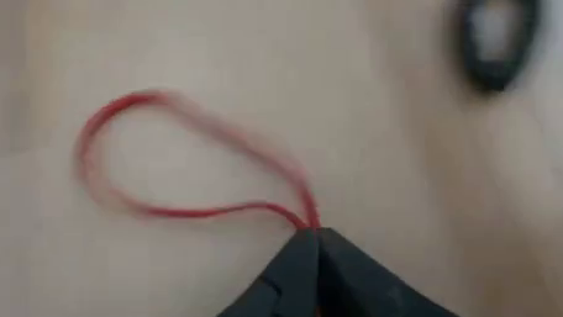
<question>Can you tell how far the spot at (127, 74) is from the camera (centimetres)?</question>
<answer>Depth: 11.6cm.</answer>
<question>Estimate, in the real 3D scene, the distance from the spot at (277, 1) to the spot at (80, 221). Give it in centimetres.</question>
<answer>Roughly 8.8cm in a straight line.</answer>
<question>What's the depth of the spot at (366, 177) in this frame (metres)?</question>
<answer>That's 0.112m.</answer>
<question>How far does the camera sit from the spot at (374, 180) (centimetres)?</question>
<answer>The camera is 11.2cm from the spot at (374, 180).</answer>
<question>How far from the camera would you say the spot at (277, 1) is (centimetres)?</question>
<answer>13.0cm, roughly.</answer>
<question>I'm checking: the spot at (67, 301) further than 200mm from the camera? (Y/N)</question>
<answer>N</answer>
